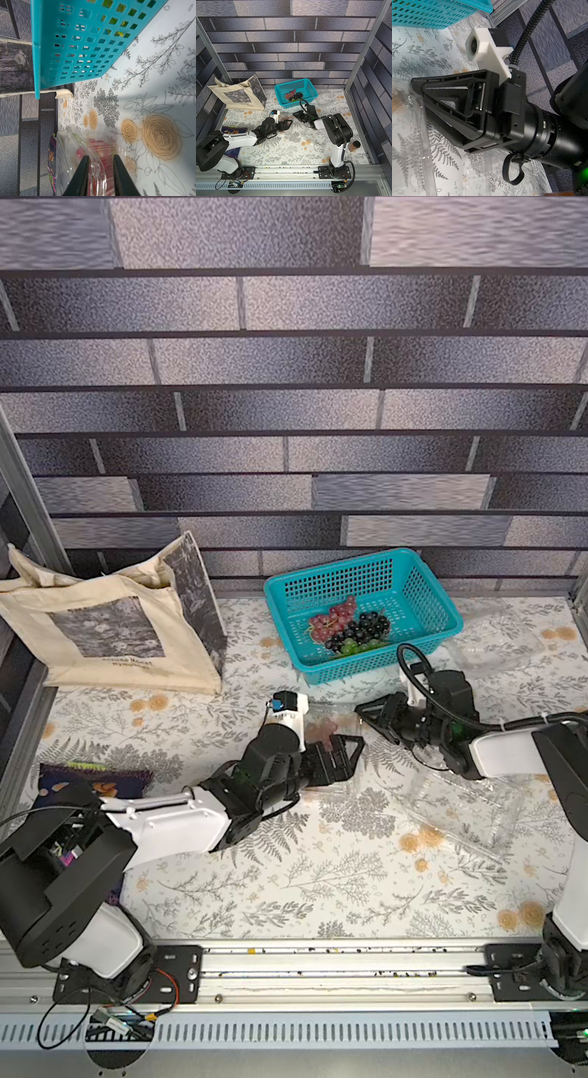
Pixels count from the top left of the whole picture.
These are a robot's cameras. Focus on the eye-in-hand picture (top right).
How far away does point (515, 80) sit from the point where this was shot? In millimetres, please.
181 mm
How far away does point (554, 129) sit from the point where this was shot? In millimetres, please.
200 mm
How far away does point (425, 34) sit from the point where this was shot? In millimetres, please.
322 mm
